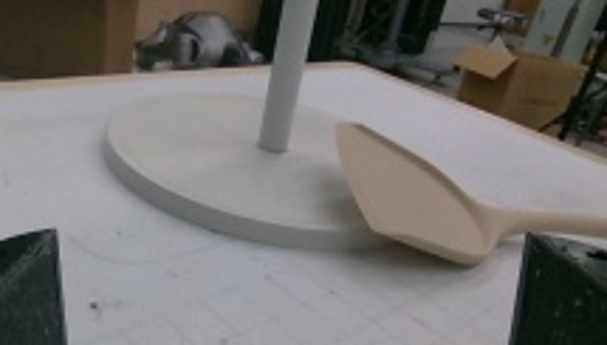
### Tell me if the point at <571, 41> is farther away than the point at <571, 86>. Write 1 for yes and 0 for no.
1

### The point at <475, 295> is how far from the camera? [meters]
The depth is 0.31 m.

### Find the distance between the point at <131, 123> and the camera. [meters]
Looks like 0.38 m.

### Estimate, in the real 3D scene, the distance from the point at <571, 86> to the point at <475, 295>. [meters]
Looks like 3.03 m.

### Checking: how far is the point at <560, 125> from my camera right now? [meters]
Approximately 3.10 m.

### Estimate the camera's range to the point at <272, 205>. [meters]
Roughly 0.32 m from the viewpoint.

